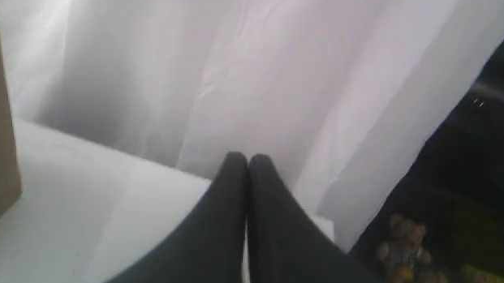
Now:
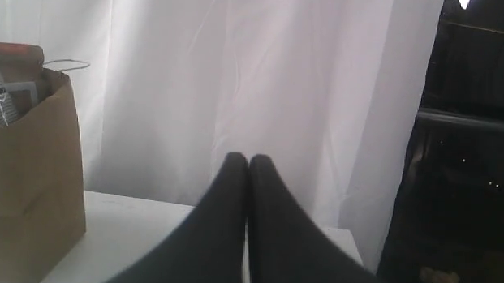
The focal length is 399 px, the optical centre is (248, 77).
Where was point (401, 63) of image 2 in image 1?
[456, 51]
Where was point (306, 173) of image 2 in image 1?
[299, 145]
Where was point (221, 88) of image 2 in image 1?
[218, 31]
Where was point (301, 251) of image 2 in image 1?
on the gripper
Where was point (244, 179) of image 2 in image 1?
on the gripper
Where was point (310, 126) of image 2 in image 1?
[317, 97]
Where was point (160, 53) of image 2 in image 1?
out of view
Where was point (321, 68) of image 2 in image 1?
[351, 35]
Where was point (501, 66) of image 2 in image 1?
out of view
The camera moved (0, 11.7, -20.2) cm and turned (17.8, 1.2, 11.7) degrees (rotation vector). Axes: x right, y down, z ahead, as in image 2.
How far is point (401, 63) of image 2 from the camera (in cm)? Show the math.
In image 1: (456, 51)
Lens distortion: small
With the camera's turn undone = (456, 51) rotated by (-17.8, -1.2, -11.7) degrees = (451, 134)
Disparity in y = 134 - 63 = 71 px
Pixels from centre = 134 - 77 = 57 px
Depth = (focal length * move down - pixels from centre * move ahead) / disparity = (399 * 11.7 - 57 * (-20.2)) / 71 = (4668.3 - (-1151.4)) / 71 = 5819.7 / 71 = 82.0 cm
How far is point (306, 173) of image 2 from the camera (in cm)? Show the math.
In image 1: (299, 145)
Lens distortion: small
With the camera's turn undone = (299, 145) rotated by (-17.8, -1.2, -11.7) degrees = (323, 270)
Disparity in y = 270 - 173 = 97 px
Pixels from centre = 270 - 77 = 193 px
Depth = (focal length * move down - pixels from centre * move ahead) / disparity = (399 * 11.7 - 193 * (-20.2)) / 97 = (4668.3 - (-3898.6)) / 97 = 8566.9 / 97 = 88.3 cm
